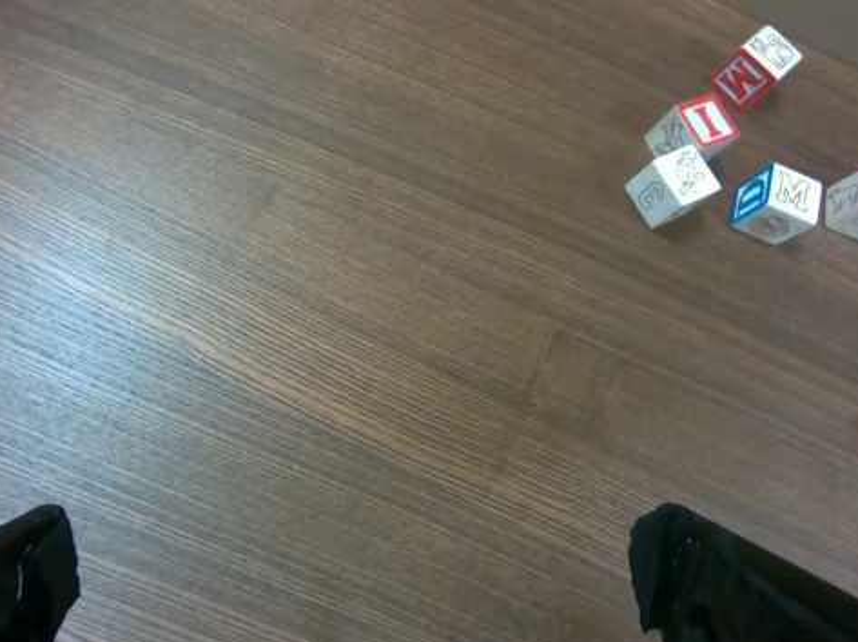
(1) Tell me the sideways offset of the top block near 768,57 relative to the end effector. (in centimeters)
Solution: right 24 centimeters
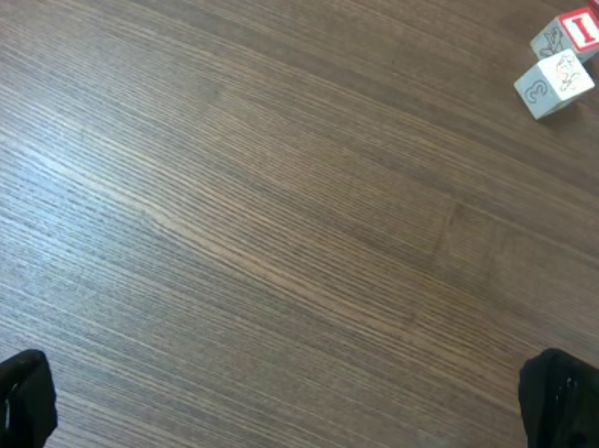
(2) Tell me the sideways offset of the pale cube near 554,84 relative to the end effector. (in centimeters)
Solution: right 17 centimeters
